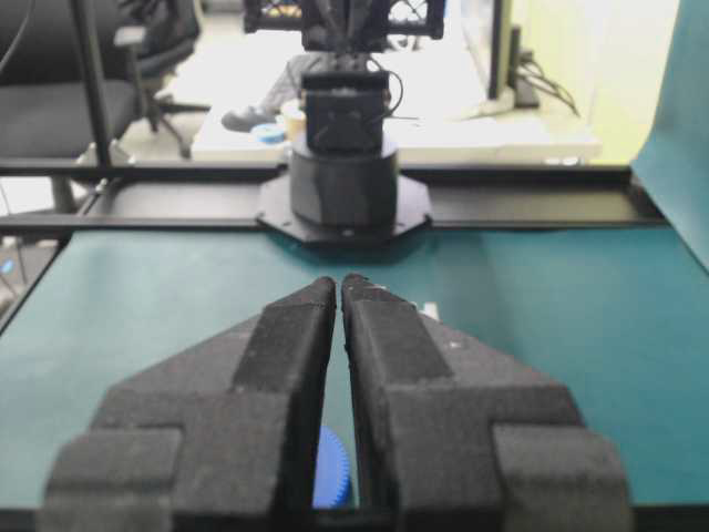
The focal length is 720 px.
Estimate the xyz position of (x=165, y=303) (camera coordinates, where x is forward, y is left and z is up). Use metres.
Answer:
(0.682, 0.175, -0.025)

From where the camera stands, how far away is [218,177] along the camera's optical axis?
2.967 ft

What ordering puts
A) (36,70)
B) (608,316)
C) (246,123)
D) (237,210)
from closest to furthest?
(608,316)
(237,210)
(246,123)
(36,70)

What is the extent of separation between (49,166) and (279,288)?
387 millimetres

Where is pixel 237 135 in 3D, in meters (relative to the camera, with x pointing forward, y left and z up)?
(1.068, 0.167, 0.209)

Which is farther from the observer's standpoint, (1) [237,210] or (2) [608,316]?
(1) [237,210]

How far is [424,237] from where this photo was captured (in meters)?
0.789

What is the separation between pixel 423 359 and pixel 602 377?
539 millimetres

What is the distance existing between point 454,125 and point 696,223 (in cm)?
45.4

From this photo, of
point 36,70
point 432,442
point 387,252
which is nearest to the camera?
point 432,442

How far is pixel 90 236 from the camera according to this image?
78.5 cm

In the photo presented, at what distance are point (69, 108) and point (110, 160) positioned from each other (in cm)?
130.7

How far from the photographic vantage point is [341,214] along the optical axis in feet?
2.330

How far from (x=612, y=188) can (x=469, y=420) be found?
2.880 feet

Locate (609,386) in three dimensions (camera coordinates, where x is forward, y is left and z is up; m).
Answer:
(0.589, -0.212, -0.090)

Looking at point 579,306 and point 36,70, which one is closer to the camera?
point 579,306

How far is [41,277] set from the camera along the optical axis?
2.344 feet

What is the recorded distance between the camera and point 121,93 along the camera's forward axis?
2157 mm

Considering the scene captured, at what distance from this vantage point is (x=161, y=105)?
3.143 meters

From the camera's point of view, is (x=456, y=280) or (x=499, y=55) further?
(x=499, y=55)

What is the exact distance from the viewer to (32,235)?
2.542 ft

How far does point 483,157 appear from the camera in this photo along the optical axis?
3.451ft

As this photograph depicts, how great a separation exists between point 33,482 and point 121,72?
1.965 meters
